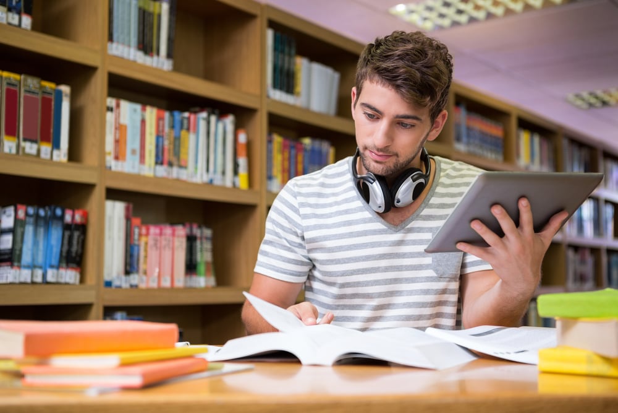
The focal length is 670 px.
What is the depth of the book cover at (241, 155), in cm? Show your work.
Edge pixels: (242, 128), (242, 189)
True size ≈ 23.9 cm
Size in pixels = 189 − 128 = 61 px
Distance from the camera = focal length × true size / size in pixels = 670 × 23.9 / 61 = 262.5 cm
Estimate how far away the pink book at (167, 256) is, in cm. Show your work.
Edge pixels: (167, 225), (165, 287)
True size ≈ 22.3 cm
Size in pixels = √((167 − 165)² + (287 − 225)²) = 62 px
Distance from the camera = focal length × true size / size in pixels = 670 × 22.3 / 62 = 241.0 cm
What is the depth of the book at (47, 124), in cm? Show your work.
Edge pixels: (47, 81), (45, 159)
True size ≈ 23.2 cm
Size in pixels = √((47 − 45)² + (159 − 81)²) = 78 px
Distance from the camera = focal length × true size / size in pixels = 670 × 23.2 / 78 = 199.3 cm
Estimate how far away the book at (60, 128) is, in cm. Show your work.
Edge pixels: (63, 84), (60, 161)
True size ≈ 23.4 cm
Size in pixels = √((63 − 60)² + (161 − 84)²) = 77 px
Distance from the camera = focal length × true size / size in pixels = 670 × 23.4 / 77 = 203.6 cm
